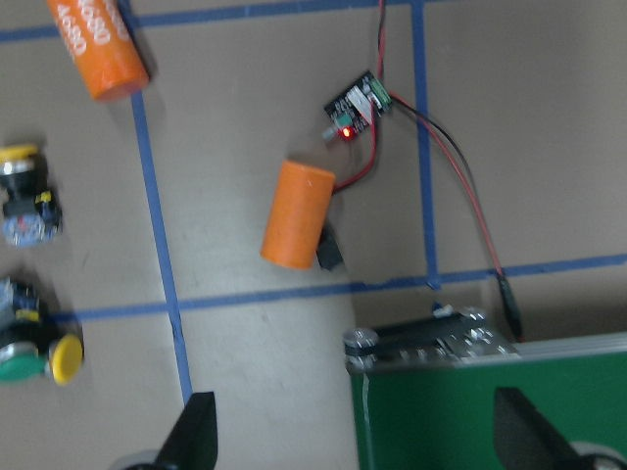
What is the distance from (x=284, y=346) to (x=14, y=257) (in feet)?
0.843

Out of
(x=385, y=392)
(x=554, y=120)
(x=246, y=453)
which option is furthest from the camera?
(x=246, y=453)

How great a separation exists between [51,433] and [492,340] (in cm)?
42.0

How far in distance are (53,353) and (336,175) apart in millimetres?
288

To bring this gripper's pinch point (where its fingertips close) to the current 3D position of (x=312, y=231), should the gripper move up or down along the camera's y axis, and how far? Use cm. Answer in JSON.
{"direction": "up", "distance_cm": 6.2}

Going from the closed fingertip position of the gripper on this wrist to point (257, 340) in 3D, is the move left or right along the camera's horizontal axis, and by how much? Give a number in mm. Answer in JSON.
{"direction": "left", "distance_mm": 68}

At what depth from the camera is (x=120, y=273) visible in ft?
1.348

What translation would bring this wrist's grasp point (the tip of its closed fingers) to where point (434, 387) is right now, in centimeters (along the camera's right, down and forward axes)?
(8.0, 6.0, 19.5)

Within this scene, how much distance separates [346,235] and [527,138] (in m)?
0.179

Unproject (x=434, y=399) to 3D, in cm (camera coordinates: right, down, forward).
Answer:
(9.3, 12.8, 35.7)

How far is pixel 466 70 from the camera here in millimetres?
384

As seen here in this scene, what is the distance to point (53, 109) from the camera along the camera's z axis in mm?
383

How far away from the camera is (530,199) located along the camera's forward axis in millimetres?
406

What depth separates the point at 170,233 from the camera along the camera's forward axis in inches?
15.95

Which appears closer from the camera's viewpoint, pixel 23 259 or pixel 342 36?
pixel 342 36

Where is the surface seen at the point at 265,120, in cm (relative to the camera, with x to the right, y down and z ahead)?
(-4.4, -9.9, 38.9)

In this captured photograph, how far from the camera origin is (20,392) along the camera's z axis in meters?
0.430

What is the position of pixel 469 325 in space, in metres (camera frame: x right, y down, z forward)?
(0.127, 0.074, 0.377)

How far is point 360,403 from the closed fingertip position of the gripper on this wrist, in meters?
0.213

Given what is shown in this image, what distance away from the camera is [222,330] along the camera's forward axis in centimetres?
42.2

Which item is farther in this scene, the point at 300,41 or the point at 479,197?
the point at 479,197

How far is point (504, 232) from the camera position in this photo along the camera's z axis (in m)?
0.411

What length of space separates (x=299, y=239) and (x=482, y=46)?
0.733 feet

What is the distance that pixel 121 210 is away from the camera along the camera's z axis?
40.0 centimetres

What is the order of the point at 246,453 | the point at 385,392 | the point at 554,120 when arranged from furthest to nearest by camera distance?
the point at 246,453
the point at 554,120
the point at 385,392

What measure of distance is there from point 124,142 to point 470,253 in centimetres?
32.0
